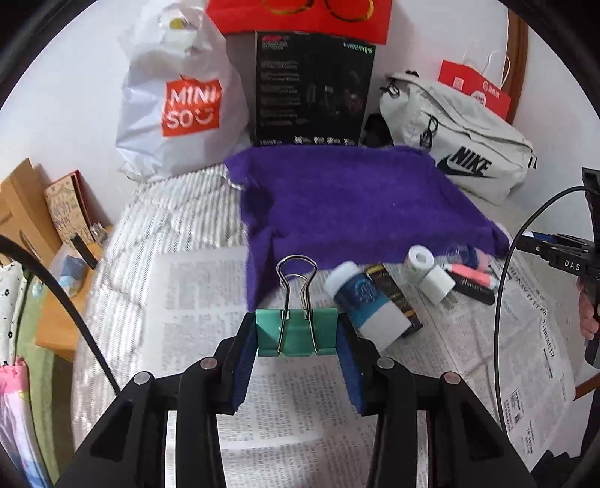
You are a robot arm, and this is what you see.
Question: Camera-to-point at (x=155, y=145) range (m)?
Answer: 0.269 m

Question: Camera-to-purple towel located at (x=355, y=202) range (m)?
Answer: 0.296 m

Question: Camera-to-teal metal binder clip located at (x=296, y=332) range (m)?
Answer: 0.111 m

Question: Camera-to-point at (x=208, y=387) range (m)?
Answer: 0.062 m

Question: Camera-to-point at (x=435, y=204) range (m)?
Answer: 0.315 m

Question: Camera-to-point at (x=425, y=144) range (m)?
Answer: 0.341 m

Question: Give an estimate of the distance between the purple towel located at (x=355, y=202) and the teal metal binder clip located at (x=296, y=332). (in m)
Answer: 0.231 m

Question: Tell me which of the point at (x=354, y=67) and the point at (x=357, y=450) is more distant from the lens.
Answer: The point at (x=354, y=67)

